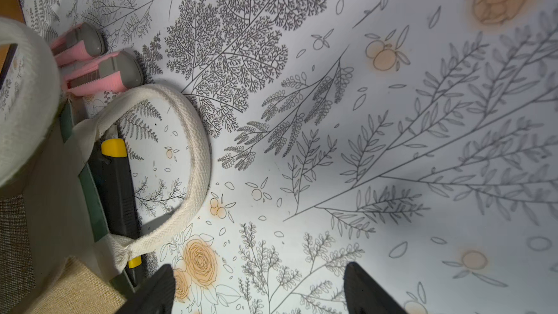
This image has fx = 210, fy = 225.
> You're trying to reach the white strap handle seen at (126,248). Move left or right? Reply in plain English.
In this image, the white strap handle seen at (126,248) sits on the gripper's left.
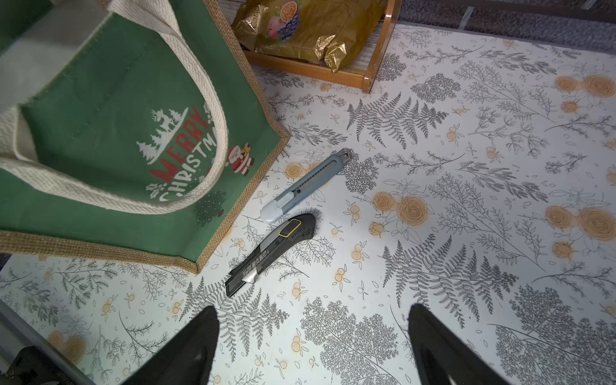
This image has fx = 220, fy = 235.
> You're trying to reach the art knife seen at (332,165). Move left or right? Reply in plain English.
In this image, the art knife seen at (332,165) sits on the gripper's right.
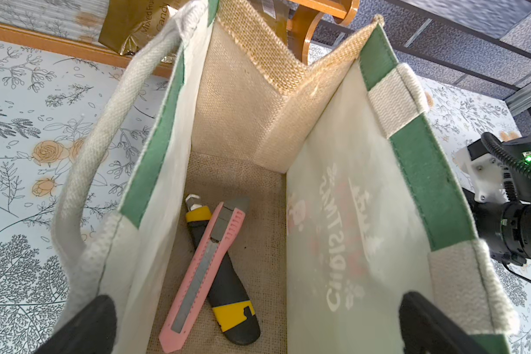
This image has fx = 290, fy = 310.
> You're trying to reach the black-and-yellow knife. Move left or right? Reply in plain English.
In this image, the black-and-yellow knife sits on the gripper's left.
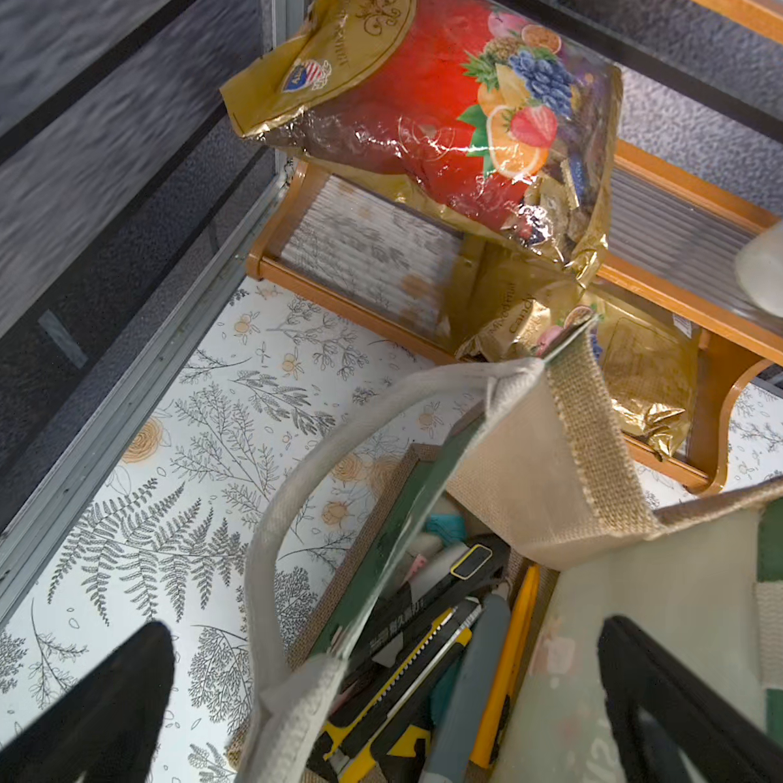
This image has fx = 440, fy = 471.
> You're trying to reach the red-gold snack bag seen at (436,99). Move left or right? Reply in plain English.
In this image, the red-gold snack bag sits on the gripper's right.
